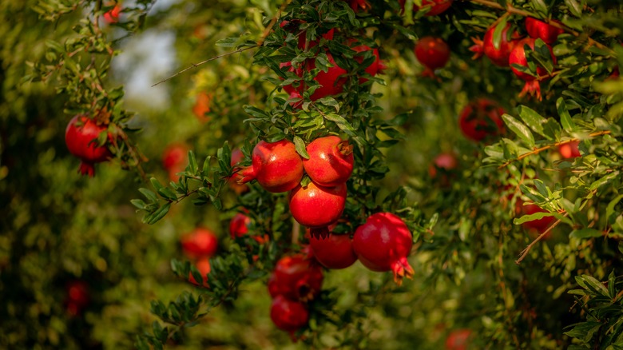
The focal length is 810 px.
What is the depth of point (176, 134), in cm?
250.1
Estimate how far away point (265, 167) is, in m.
0.968
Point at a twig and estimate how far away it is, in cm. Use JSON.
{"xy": [550, 146], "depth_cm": 100.0}
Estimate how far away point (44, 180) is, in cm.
218.1
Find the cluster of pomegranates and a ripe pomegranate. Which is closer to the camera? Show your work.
Cluster of pomegranates: pixel (200, 251), depth ~ 235.6 cm
Ripe pomegranate: pixel (384, 245), depth ~ 107.9 cm
Compare the depths: 107.9 < 235.6
Closer: ripe pomegranate
